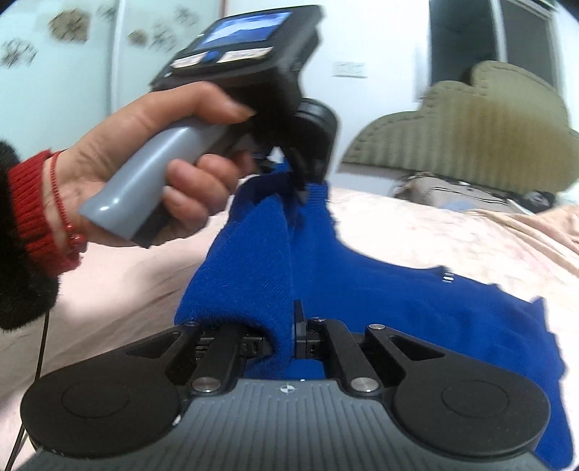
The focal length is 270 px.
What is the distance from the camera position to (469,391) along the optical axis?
0.153ft

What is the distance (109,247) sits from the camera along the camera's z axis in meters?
0.39

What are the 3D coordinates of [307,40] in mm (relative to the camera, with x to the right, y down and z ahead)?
(15, -145, 153)

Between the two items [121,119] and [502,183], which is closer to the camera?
[121,119]

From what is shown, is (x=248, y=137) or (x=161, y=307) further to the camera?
(x=161, y=307)

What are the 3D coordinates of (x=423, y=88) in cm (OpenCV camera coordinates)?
(75.7, -85.5, 115.8)

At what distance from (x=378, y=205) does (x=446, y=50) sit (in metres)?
1.31

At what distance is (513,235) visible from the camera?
1.539ft

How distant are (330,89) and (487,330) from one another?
4.711ft

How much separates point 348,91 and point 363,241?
1.19 m

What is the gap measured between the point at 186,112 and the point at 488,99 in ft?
5.33

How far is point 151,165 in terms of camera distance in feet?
0.42

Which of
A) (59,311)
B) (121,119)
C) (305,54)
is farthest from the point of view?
(59,311)

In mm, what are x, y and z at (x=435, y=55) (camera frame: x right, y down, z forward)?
(857, -1082, 1084)

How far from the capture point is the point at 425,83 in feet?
3.76

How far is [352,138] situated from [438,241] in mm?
1089

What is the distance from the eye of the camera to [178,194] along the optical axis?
143 millimetres

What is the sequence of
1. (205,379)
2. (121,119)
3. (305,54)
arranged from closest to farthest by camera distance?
1. (205,379)
2. (121,119)
3. (305,54)

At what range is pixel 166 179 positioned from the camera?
0.14m

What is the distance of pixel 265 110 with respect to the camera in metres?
0.16

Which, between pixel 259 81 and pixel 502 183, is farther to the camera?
pixel 502 183

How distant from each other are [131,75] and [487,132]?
5.718ft

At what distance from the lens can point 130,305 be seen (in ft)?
0.88
